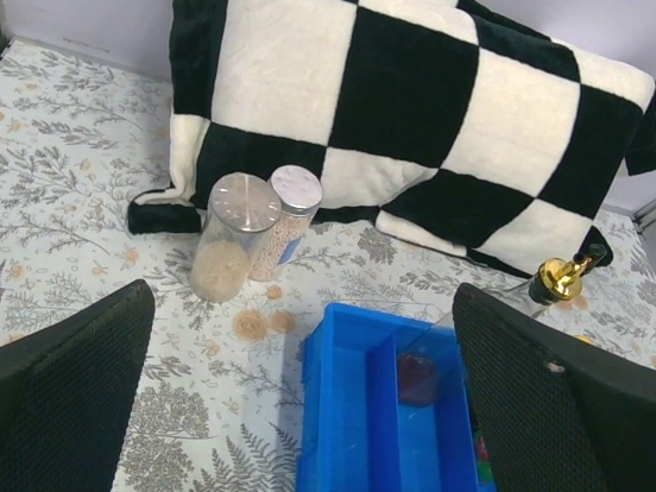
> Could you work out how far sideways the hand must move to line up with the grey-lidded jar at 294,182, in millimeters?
17 to the left
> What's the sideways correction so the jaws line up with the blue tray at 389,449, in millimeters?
78 to the right
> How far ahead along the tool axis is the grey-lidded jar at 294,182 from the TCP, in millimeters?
293
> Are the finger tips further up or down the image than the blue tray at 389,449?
up
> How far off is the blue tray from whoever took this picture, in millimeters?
507
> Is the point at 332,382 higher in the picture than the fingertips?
no
